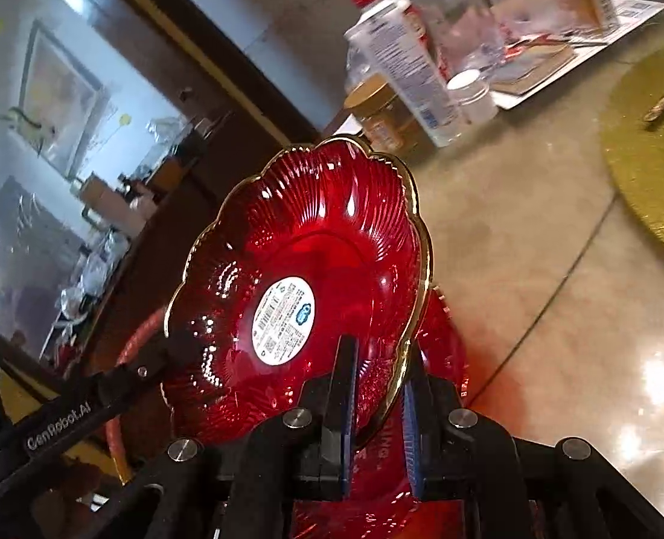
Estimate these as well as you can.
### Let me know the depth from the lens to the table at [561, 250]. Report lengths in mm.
Roughly 235 mm.

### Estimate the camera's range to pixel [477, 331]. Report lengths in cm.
It's 25.1 cm away.

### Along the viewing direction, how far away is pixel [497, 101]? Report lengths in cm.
Pixel [497, 101] sits about 33.8 cm away.

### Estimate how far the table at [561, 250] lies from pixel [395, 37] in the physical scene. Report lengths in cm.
Close to 23.5 cm.

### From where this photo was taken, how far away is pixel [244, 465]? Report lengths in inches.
That's 2.6 in.

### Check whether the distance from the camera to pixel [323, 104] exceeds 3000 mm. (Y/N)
N

